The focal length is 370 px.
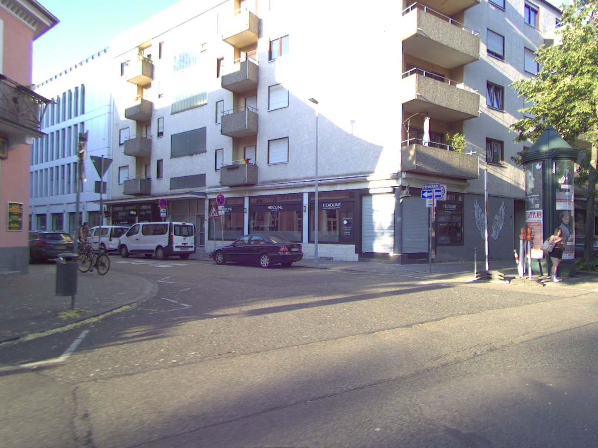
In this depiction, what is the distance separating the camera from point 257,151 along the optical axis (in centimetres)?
2157

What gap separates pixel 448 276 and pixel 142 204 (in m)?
23.0

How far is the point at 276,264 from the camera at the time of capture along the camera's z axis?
16.6m

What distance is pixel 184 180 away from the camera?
2744cm

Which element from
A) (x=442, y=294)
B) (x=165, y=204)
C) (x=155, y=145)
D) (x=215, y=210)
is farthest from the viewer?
(x=155, y=145)

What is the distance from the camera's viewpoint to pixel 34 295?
790 cm

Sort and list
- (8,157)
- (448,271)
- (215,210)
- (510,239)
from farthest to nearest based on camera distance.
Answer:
(510,239)
(215,210)
(448,271)
(8,157)

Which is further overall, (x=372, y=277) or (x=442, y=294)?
(x=372, y=277)

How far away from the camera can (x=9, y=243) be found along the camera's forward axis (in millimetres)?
11240

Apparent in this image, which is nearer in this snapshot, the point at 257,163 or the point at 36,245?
the point at 36,245

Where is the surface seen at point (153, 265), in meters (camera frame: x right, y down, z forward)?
(-6.08, 1.68, 15.12)

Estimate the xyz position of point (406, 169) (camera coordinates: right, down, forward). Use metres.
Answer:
(4.88, -2.39, 17.01)

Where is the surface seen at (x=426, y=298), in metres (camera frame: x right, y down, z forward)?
(2.86, 1.62, 8.42)

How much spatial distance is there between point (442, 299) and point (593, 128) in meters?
10.3

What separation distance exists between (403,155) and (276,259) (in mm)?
7202

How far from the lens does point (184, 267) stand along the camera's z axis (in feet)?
46.6

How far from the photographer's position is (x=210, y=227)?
20.3 meters

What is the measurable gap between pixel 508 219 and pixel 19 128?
23.3 m

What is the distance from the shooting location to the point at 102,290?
892cm

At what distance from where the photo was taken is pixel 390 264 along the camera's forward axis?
53.3 feet

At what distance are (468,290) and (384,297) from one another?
2.69m

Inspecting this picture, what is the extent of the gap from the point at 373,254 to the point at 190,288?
10.3 m

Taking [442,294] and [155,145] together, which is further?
[155,145]
